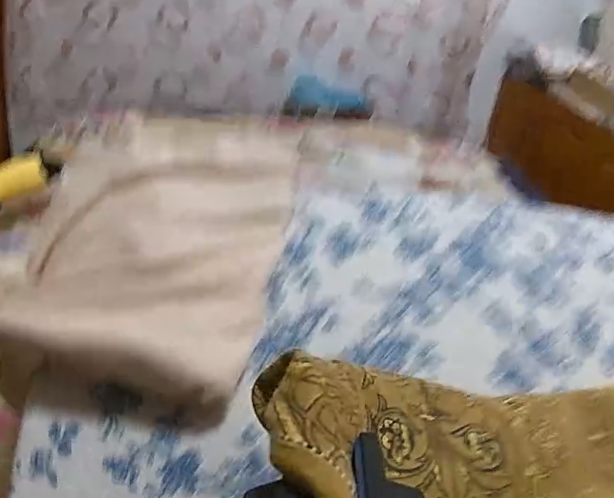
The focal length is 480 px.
**3.5 feet — is the spot at pixel (329, 118) closer than that to the camera?**
No.

**Compare the depth of the spot at pixel (429, 347) and the spot at pixel (323, 69). Which is farther?**
The spot at pixel (323, 69).

**How far off is the spot at pixel (529, 75) from whoever took this picture?**
6.7 feet.

